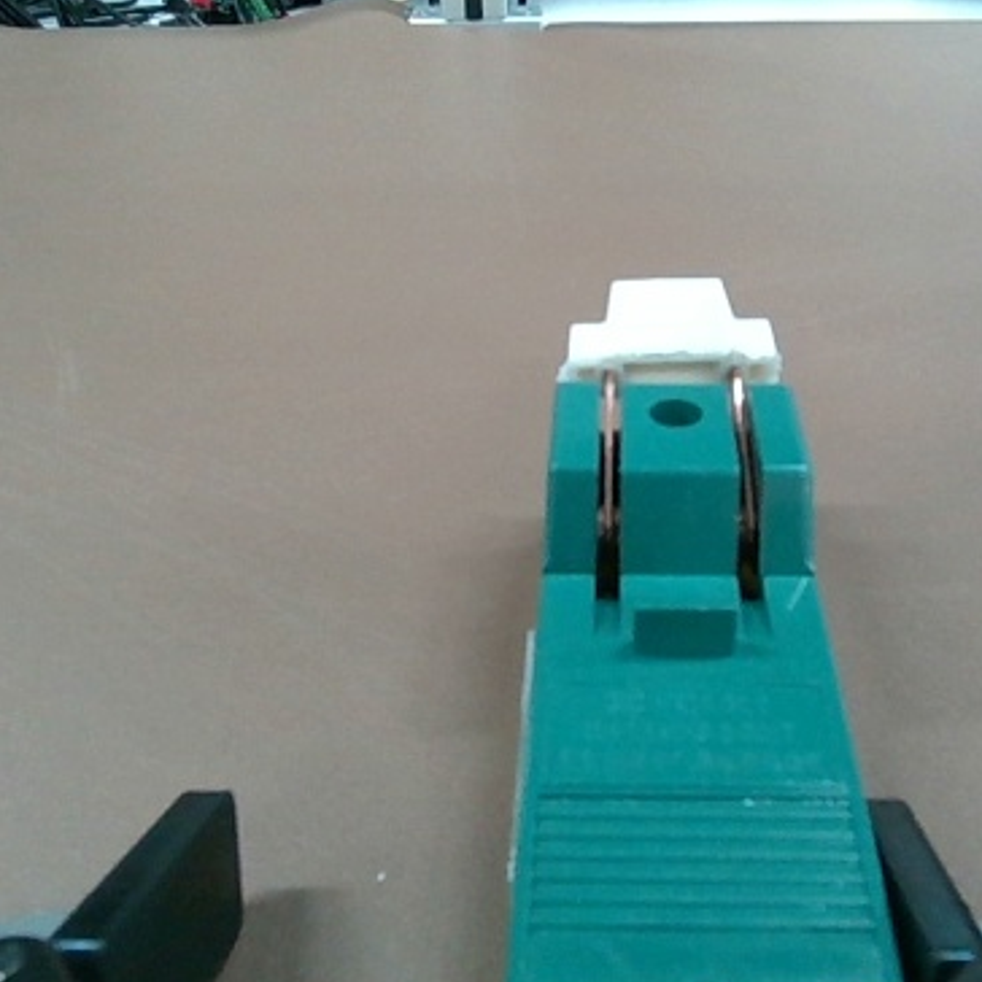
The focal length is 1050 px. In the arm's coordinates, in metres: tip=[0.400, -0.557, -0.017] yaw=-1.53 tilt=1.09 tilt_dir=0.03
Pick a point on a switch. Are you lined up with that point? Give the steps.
Switch: at (681, 805)
Spot straight below the gripper: (544, 857)
Offset right in the image ≈ 0.018 m
Offset up in the image ≈ -0.021 m (measured parallel to the ground, though from here the point appears above the landing spot)
Image right, in the arm's axes = (cos(yaw), sin(yaw)) = (cos(-1.53), sin(-1.53)) = (0.041, -0.999)
Image up, in the arm's axes = (-sin(yaw), cos(yaw)) = (0.999, 0.041)
Move = offset right * image right + offset up * image up = 0.018 * (0.041, -0.999) + (-0.021) * (0.999, 0.041) = (-0.020, -0.019) m
Goal = tip + move = (0.400, -0.557) + (-0.020, -0.019) = (0.380, -0.576) m
Distance to move = sqrt((-0.020)^2 + (-0.019)^2) = 0.028 m
Lined up (within 0.02 m)? 0.028 >= 0.02, so no
